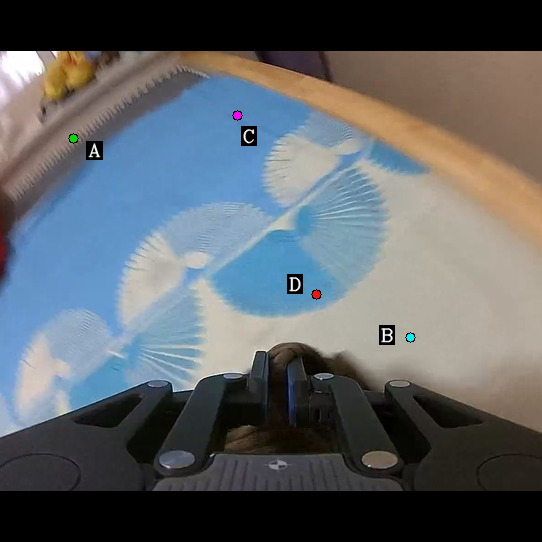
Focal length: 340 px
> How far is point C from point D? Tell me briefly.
18.4 in or so.
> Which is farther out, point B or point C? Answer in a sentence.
Point C is further away.
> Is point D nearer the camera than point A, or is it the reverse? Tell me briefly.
Point D, I think.
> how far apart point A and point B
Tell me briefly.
Straight line: 48.4 in.
